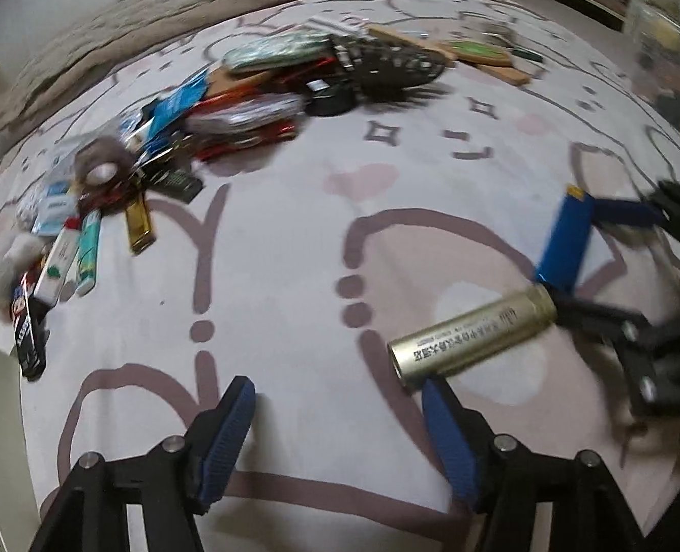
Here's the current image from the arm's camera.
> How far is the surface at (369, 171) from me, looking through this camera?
About 18.2 cm.
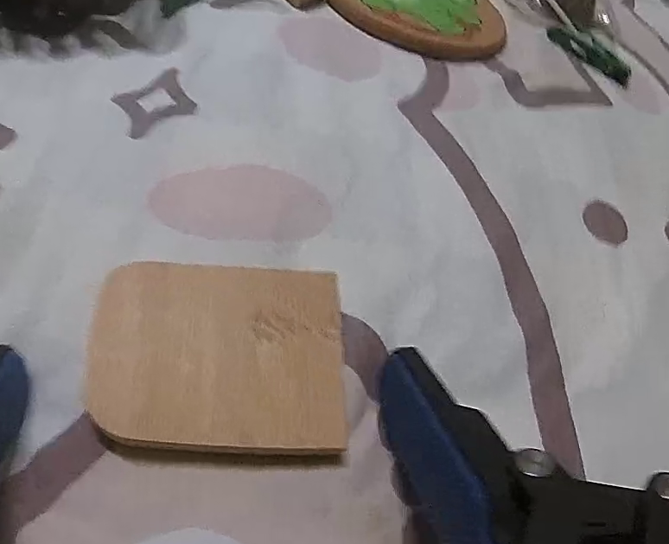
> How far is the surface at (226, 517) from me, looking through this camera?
About 9.5 cm.
